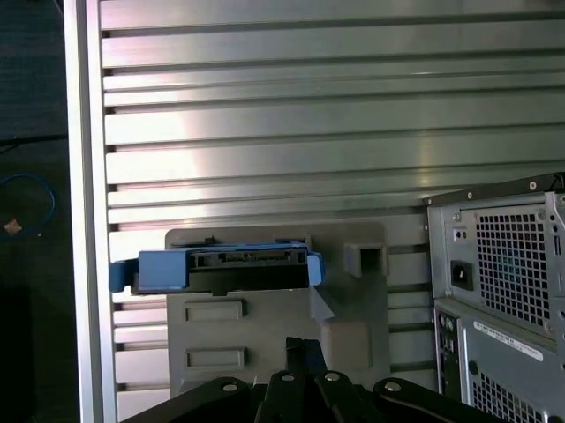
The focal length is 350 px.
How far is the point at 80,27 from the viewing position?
0.355m

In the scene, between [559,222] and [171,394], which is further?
[171,394]

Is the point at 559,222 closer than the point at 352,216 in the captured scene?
Yes

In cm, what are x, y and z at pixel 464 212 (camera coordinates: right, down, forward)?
(16.1, -0.2, 30.6)

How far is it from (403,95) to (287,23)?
0.465 feet

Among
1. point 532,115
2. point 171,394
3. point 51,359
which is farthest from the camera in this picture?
point 51,359

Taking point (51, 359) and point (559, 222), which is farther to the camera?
point (51, 359)

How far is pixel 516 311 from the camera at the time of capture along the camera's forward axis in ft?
0.819

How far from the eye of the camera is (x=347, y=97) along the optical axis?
35.8cm

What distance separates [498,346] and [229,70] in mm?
337

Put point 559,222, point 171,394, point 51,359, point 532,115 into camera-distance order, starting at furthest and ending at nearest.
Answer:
point 51,359
point 532,115
point 171,394
point 559,222

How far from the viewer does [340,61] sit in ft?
1.176

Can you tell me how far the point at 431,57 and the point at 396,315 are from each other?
27.0cm

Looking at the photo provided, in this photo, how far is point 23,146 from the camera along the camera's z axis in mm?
1143

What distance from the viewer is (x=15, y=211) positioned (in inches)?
44.62

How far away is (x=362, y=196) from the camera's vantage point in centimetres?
35.6

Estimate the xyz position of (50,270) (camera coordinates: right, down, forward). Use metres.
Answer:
(-0.756, 0.181, 1.126)

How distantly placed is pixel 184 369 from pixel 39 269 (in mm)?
1063

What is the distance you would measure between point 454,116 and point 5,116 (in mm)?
1373

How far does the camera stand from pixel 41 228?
1.132 metres

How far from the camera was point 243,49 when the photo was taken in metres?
0.356

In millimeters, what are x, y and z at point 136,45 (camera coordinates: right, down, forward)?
(-150, -174, 354)

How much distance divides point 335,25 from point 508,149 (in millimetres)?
222
